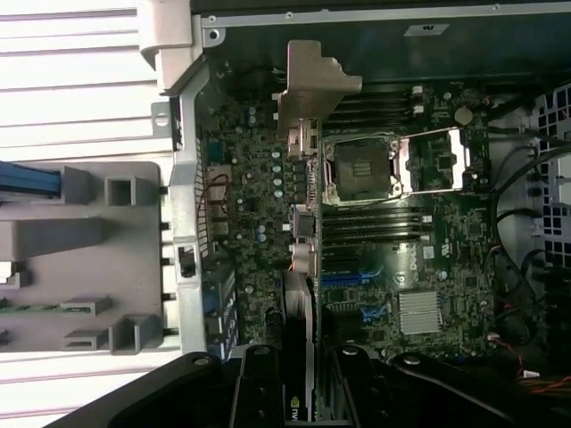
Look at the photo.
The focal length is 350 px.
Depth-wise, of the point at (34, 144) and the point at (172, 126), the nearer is the point at (172, 126).
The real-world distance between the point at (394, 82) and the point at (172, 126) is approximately 248 mm.
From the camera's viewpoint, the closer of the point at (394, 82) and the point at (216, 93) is the point at (216, 93).
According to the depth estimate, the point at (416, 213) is 379 mm from the camera.
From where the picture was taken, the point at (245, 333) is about 379 mm away.
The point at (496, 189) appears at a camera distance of 368 mm.
